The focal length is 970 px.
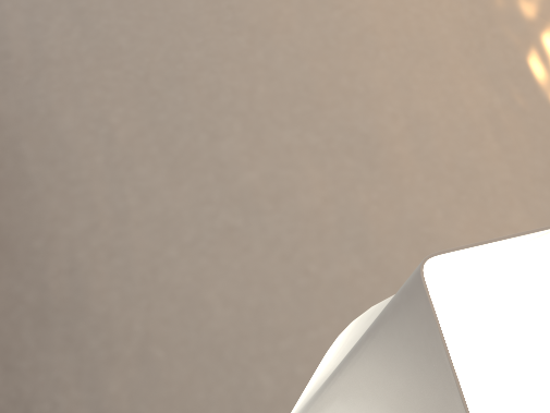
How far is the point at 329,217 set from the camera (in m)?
2.53

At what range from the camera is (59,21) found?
2.71 metres

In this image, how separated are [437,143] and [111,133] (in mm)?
885

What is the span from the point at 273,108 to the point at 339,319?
2.02ft

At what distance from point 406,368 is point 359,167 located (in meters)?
1.98

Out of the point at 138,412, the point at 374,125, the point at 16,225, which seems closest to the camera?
the point at 138,412

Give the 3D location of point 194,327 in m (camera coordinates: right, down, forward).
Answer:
(-0.20, 0.29, 2.40)

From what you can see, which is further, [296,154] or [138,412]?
[296,154]

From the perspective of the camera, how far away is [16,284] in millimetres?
2408

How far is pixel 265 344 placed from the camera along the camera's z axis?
7.85ft

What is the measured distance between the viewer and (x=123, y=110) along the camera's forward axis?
103 inches

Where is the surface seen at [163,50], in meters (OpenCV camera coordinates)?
(-0.31, -0.44, 2.70)

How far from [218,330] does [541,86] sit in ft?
3.83

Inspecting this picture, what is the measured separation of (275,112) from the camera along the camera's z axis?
265 cm

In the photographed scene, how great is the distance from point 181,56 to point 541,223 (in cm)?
109

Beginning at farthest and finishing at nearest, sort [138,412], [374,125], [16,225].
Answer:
1. [374,125]
2. [16,225]
3. [138,412]

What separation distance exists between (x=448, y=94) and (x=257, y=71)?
544mm

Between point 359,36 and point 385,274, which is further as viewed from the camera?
point 359,36

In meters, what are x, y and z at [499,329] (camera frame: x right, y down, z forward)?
(0.19, 0.10, 0.81)

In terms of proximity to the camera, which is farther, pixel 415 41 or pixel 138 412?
pixel 415 41

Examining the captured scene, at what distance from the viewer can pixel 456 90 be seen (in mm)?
2715

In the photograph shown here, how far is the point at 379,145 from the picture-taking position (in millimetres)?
2629

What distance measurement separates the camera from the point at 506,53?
2.78 meters
